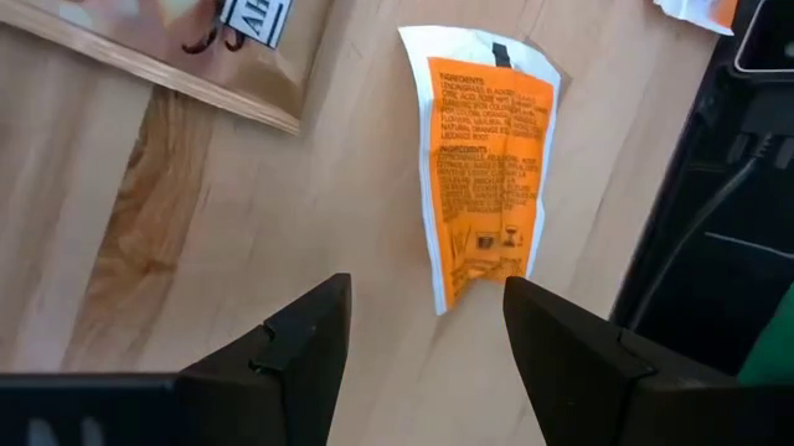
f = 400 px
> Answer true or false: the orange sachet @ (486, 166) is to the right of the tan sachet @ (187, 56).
true
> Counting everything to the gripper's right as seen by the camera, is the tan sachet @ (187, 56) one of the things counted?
no
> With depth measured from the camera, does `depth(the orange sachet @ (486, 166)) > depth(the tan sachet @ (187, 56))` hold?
yes
